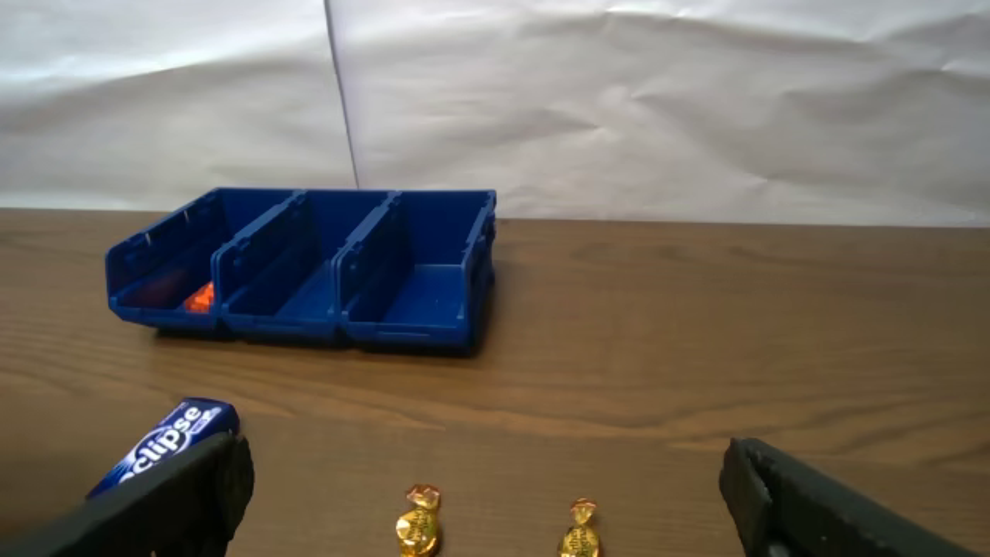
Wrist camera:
Q1. If we keep only the pixel columns to the right of the blue mint pack's center, is the gold candy at x=418, y=526's center kept?
Options: no | yes
A1. yes

Q2. Someone named the side of the blue mint pack that the gold candy at x=418, y=526 is on and got it wrong. Which side did they name, right or left?
Options: left | right
A2. left

